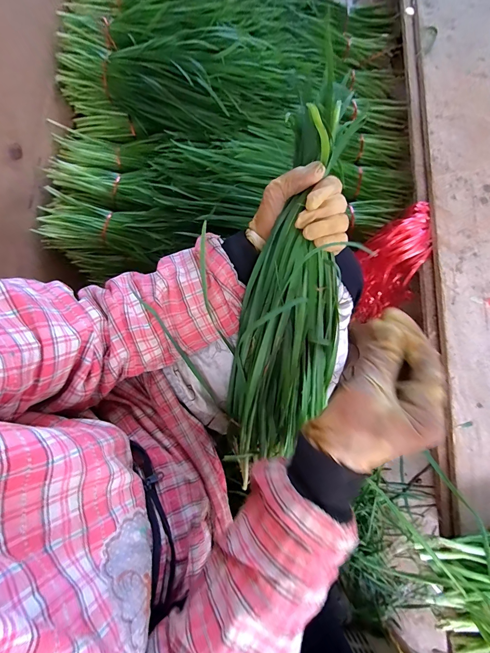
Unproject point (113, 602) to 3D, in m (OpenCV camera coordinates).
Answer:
(-0.085, 0.179, 0.197)

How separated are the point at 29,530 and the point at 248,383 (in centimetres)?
21.2

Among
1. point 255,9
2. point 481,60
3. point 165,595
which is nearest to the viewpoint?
point 165,595

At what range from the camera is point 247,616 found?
0.672ft

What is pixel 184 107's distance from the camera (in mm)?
583

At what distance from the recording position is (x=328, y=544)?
0.21 metres

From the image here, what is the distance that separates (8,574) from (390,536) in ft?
2.55

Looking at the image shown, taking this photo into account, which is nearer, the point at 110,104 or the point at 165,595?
the point at 165,595

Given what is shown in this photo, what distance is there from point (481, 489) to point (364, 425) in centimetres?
28.1

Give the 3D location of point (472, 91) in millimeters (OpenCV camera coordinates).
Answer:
(363, -375, 486)

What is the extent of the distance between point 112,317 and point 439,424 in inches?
11.12

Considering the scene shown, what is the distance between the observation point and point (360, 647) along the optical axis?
23.35 inches

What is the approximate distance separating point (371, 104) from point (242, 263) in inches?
23.69

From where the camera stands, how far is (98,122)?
26.41 inches

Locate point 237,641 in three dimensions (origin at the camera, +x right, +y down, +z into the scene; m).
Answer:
(-0.005, 0.210, 0.204)

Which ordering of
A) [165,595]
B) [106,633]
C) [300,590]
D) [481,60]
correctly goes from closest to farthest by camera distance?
[106,633] → [300,590] → [165,595] → [481,60]

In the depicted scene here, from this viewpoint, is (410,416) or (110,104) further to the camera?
(110,104)

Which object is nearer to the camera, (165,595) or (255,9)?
(165,595)

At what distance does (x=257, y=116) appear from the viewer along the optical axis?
58.5 cm

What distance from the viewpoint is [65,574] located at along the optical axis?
18.5 centimetres

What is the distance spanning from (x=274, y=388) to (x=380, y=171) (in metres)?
0.55

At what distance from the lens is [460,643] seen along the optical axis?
325mm

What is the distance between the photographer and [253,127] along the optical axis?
0.57 metres
